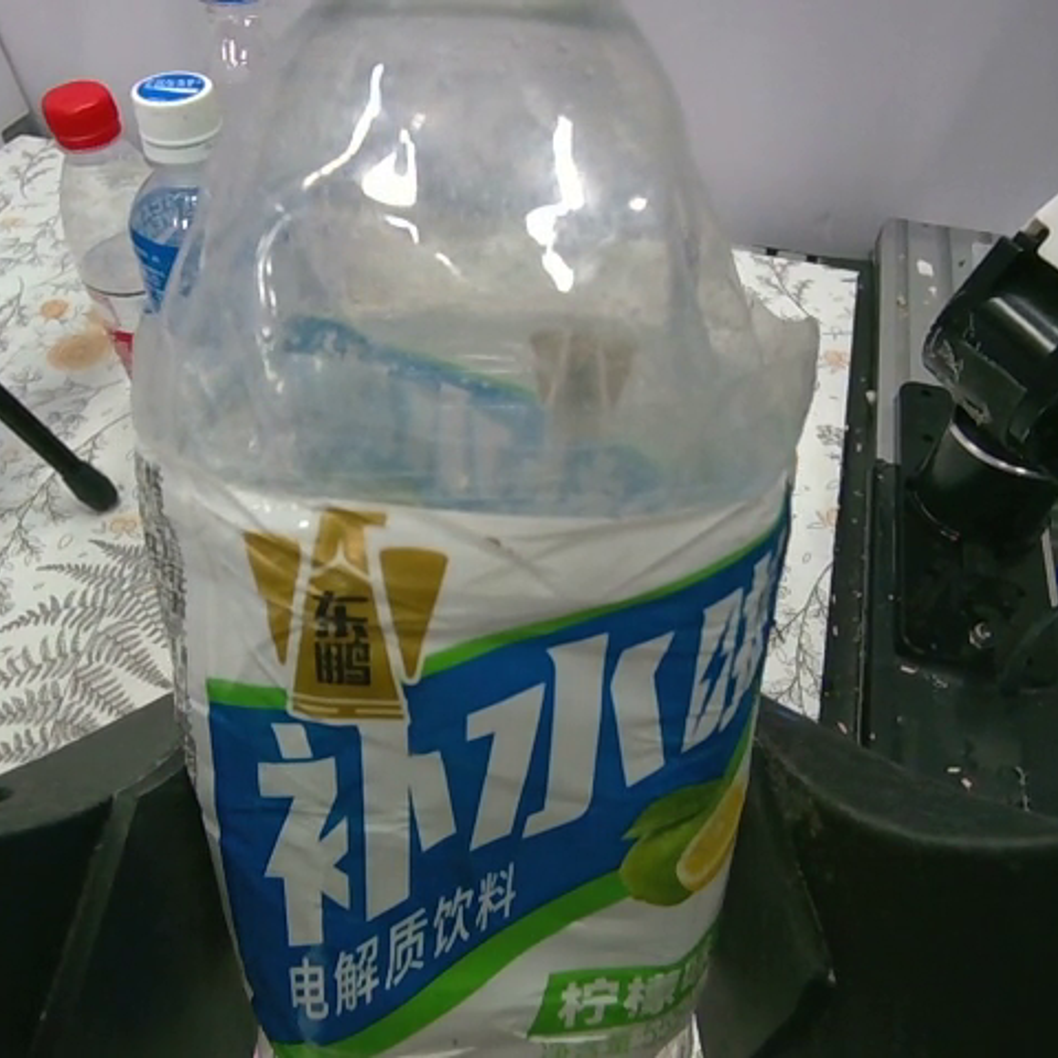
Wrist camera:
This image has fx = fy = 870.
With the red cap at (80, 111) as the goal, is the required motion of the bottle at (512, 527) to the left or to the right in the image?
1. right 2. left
2
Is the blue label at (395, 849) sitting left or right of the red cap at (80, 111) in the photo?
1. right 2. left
1
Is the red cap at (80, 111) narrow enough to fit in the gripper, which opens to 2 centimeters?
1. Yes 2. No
2
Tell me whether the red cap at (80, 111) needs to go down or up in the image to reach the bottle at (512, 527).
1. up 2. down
2
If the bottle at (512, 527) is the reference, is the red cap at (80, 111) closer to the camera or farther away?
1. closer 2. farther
2
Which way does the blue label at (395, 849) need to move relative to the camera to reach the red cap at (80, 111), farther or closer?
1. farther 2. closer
1
